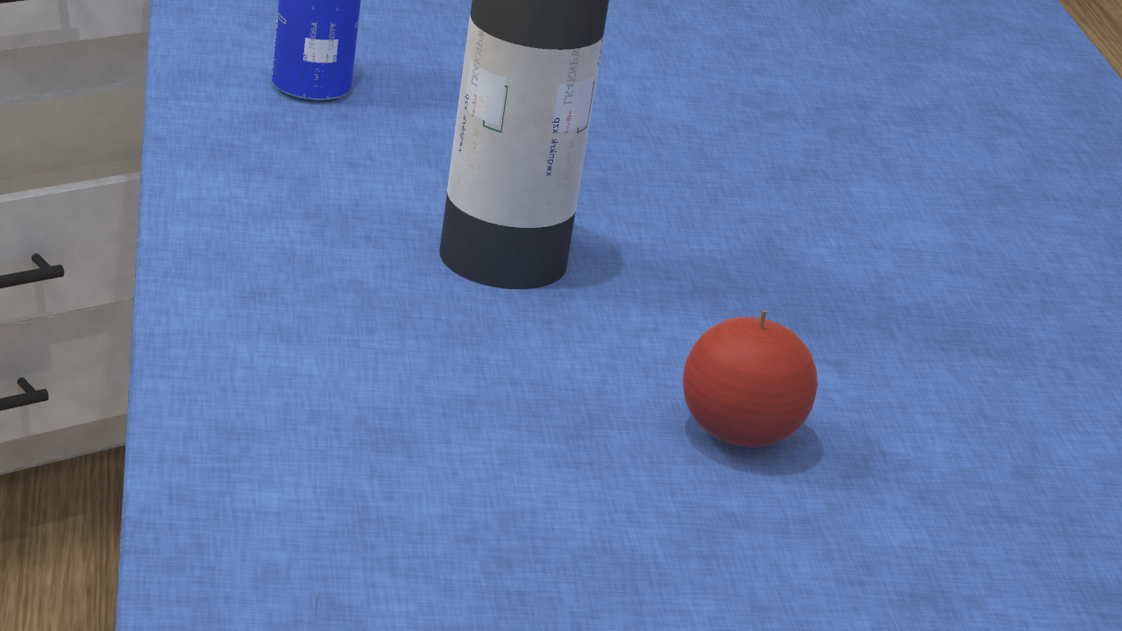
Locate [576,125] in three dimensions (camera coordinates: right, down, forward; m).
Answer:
(0.009, -0.107, 1.374)

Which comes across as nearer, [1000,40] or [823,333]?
[823,333]

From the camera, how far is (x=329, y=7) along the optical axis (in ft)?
5.14

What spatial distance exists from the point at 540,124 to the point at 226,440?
0.27m

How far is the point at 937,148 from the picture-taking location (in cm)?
168.0

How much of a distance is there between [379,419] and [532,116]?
0.21m

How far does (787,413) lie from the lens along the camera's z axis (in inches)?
49.50

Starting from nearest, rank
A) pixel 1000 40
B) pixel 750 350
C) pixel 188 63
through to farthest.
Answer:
pixel 750 350 < pixel 188 63 < pixel 1000 40

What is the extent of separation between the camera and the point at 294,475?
1203 millimetres

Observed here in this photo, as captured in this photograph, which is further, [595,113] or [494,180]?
[595,113]

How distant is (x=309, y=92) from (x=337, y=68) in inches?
0.93

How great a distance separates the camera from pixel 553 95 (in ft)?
4.44

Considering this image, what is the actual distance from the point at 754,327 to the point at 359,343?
0.22m

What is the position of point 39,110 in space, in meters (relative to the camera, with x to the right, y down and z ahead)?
(-0.508, -0.199, 2.377)

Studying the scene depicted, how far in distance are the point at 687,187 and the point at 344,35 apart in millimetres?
243

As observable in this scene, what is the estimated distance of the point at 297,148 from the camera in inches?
60.45

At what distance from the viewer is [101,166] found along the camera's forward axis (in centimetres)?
244.2

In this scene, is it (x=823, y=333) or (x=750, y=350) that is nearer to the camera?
(x=750, y=350)

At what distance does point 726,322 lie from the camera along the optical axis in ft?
4.19

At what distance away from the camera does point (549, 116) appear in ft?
4.46

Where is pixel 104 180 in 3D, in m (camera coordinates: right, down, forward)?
(-0.401, -0.118, 2.145)

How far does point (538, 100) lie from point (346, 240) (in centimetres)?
15.9

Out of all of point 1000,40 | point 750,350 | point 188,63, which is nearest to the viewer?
point 750,350
